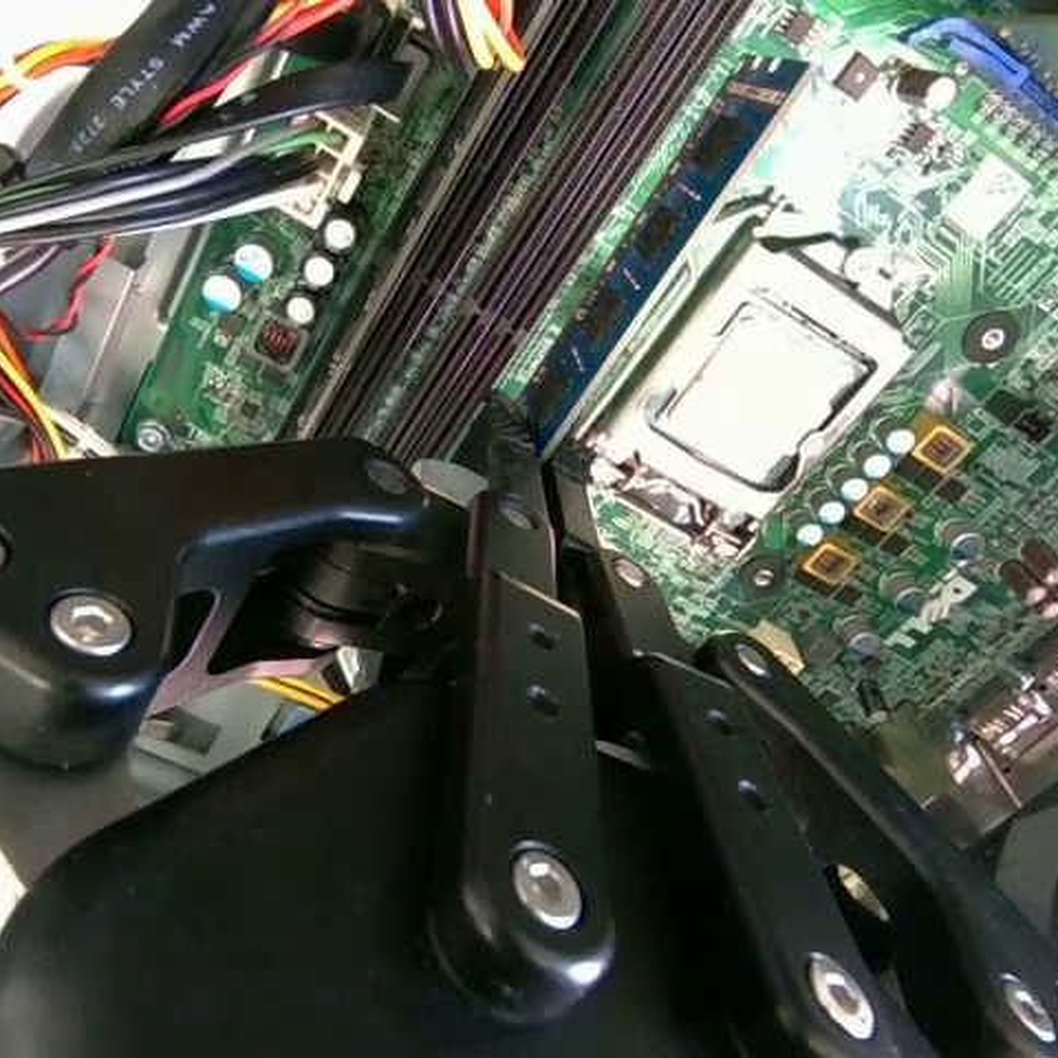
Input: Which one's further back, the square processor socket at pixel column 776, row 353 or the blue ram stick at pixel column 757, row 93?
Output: the square processor socket
